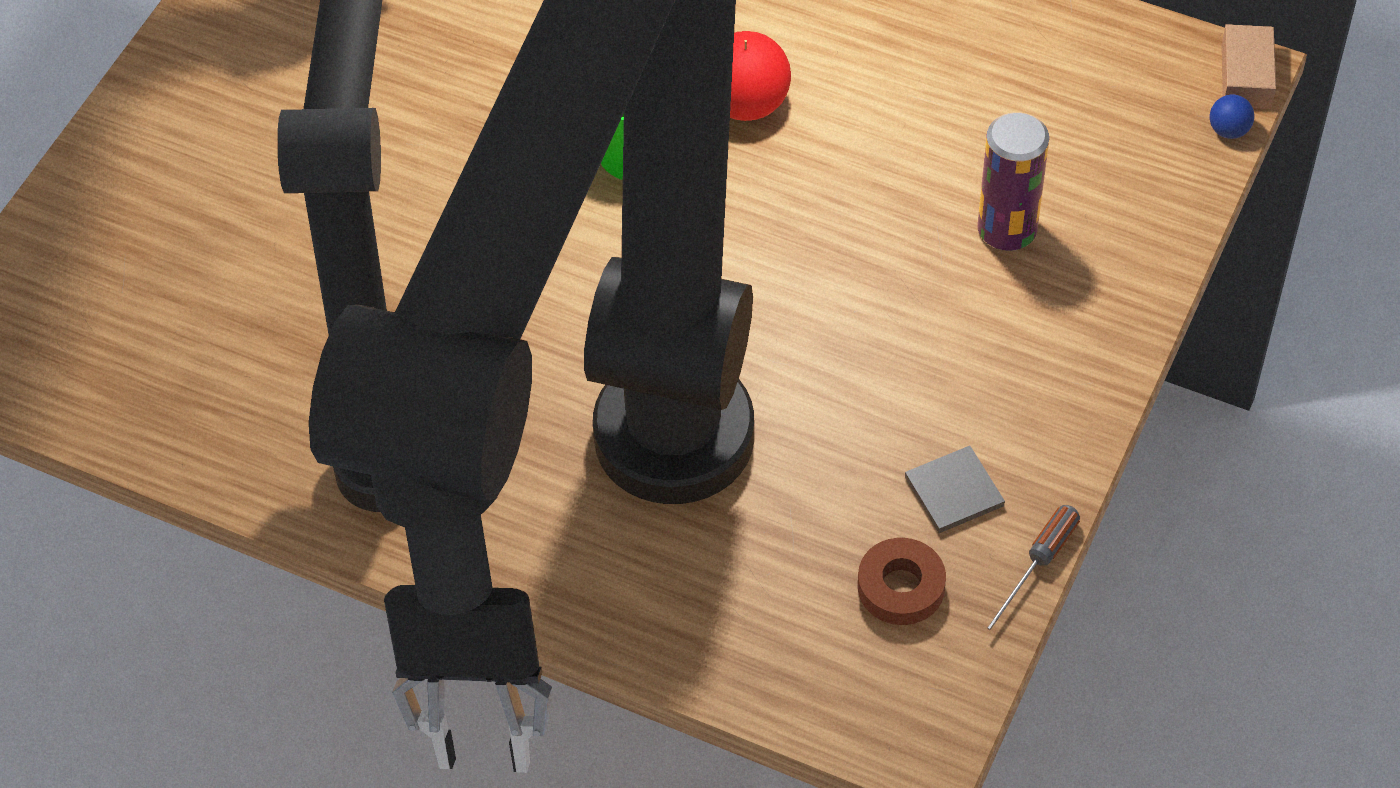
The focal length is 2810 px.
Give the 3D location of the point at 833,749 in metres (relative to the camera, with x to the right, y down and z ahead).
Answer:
(0.105, 0.279, 2.209)

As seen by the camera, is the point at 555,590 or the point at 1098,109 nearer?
the point at 555,590

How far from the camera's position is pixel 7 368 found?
95.68 inches

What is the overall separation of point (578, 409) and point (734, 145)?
317mm

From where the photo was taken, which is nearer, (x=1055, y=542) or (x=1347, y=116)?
(x=1055, y=542)

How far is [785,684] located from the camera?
2.24m

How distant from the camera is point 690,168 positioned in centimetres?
207.8

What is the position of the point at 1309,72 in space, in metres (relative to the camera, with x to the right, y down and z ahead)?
(0.618, -0.326, 2.852)

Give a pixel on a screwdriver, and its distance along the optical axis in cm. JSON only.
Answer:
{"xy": [1047, 545], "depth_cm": 228.7}

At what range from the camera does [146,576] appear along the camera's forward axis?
3243 millimetres

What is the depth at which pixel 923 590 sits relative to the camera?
226.7cm

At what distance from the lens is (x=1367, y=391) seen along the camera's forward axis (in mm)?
3355

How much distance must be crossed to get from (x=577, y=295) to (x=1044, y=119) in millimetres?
463

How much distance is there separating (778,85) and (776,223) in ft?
0.42

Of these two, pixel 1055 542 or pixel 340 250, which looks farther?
pixel 1055 542

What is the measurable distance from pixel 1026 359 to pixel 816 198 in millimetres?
250

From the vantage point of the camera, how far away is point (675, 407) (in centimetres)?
226.7

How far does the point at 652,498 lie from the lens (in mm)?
2332
